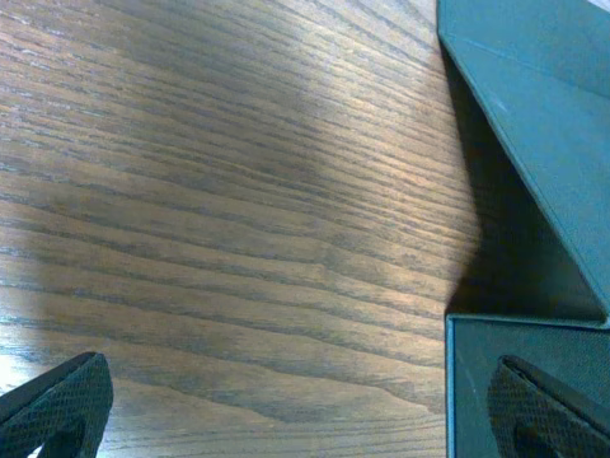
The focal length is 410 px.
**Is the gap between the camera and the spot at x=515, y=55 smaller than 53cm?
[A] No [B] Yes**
[B]

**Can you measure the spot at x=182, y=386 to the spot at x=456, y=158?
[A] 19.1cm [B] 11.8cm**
[A]

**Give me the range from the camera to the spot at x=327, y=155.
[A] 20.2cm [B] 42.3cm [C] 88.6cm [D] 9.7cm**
[A]

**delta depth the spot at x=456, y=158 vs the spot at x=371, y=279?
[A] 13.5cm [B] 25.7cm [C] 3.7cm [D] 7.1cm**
[C]

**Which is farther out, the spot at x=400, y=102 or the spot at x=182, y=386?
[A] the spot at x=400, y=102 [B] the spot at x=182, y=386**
[A]

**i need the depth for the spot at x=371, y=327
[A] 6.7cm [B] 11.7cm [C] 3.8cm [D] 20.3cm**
[D]

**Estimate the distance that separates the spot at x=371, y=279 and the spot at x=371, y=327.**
2.4cm.

